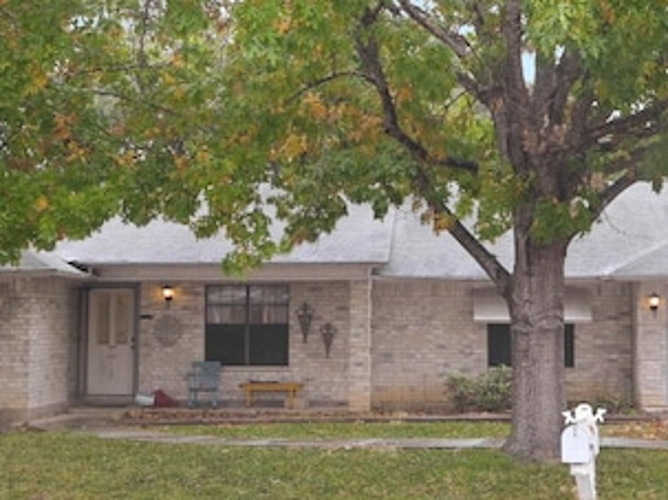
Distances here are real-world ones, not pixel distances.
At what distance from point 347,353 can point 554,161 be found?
28.8 ft

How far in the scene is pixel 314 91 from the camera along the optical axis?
1439 centimetres

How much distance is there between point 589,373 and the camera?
73.7 ft

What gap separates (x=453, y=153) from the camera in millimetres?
15485

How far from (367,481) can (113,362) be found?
401 inches

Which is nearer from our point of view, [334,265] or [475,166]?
[475,166]

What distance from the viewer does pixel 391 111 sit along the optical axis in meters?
14.2

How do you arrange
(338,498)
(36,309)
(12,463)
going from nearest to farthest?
(338,498)
(12,463)
(36,309)

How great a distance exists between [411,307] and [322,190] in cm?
794

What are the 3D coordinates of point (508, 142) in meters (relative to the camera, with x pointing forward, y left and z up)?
(14.75, -2.07, 1.29)

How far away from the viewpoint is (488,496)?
42.6 feet

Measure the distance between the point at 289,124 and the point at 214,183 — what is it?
1292 millimetres

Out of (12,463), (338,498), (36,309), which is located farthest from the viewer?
(36,309)

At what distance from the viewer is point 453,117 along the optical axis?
17.5m

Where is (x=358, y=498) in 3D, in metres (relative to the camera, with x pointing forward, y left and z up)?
(13.24, -0.26, -2.61)

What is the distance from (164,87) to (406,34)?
9.35 ft

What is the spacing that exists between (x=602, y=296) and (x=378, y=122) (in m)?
9.42

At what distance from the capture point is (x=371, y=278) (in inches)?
859

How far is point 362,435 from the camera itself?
19.3 metres

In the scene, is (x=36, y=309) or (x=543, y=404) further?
(x=36, y=309)

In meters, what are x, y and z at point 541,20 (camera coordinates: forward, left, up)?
(9.66, -1.62, 1.80)

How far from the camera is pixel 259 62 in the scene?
1236 centimetres

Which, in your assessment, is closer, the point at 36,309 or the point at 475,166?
the point at 475,166
